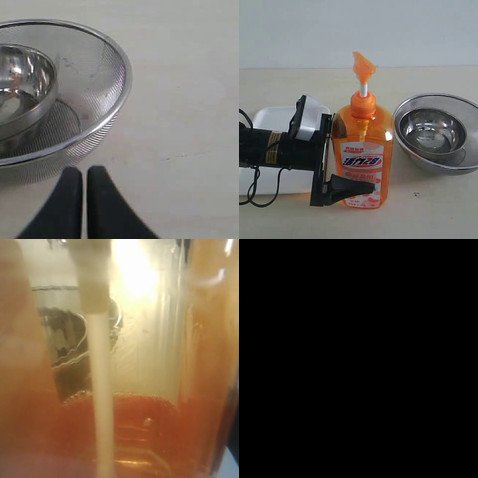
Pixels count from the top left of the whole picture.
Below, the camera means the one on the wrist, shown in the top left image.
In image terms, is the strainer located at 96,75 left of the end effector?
No.

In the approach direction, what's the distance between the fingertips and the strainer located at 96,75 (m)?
Estimated 0.233 m.

